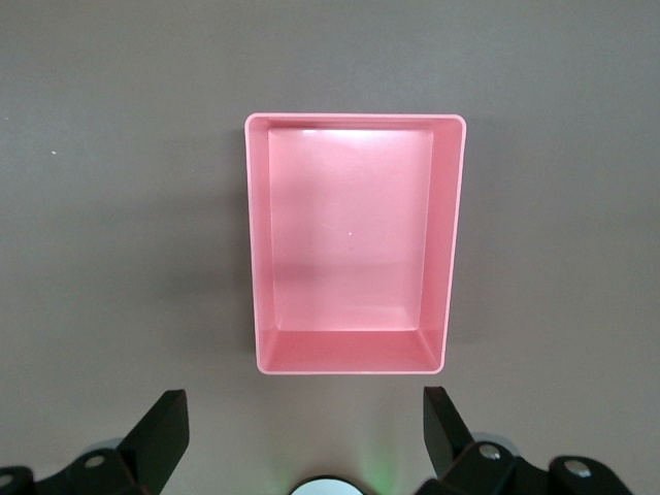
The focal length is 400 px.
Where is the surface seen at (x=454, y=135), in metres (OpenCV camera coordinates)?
(0.140, -0.131, 0.458)

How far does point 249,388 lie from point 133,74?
0.477 meters

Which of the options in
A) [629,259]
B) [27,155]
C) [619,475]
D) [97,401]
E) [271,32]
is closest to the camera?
[271,32]

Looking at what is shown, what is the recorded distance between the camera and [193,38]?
0.492 meters

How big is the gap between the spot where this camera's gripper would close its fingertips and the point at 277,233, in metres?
0.413

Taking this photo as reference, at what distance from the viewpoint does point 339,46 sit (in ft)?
1.628

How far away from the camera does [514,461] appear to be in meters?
0.100

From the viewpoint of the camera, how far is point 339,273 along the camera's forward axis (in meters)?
0.581

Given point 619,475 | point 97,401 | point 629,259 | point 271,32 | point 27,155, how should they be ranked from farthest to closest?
point 619,475, point 97,401, point 629,259, point 27,155, point 271,32

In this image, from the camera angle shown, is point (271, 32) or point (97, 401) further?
point (97, 401)

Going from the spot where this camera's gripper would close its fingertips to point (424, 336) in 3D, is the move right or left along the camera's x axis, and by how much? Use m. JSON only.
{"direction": "right", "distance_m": 0.145}

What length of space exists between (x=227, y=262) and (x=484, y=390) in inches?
17.73

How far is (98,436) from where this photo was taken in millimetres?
659

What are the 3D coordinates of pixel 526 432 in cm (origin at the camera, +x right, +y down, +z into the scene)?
(32.4, 30.7, 66.1)

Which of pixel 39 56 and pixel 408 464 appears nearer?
pixel 39 56

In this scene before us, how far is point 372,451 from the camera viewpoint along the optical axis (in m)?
0.669

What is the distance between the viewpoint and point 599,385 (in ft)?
2.086

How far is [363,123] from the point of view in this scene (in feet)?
1.643

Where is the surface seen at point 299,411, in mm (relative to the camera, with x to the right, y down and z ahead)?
(-54, 265, 646)

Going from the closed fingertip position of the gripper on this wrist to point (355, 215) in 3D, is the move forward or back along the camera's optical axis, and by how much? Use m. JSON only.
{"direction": "forward", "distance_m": 0.393}

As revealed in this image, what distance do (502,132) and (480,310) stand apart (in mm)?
258

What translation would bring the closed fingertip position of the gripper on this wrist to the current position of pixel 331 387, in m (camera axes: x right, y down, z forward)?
(0.009, 0.160, 0.470)

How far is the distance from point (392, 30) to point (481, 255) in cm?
32.4

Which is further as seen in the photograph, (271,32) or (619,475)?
(619,475)

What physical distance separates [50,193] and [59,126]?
9.3cm

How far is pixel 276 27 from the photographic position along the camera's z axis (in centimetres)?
48.9

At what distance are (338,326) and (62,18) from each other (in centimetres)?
53.9
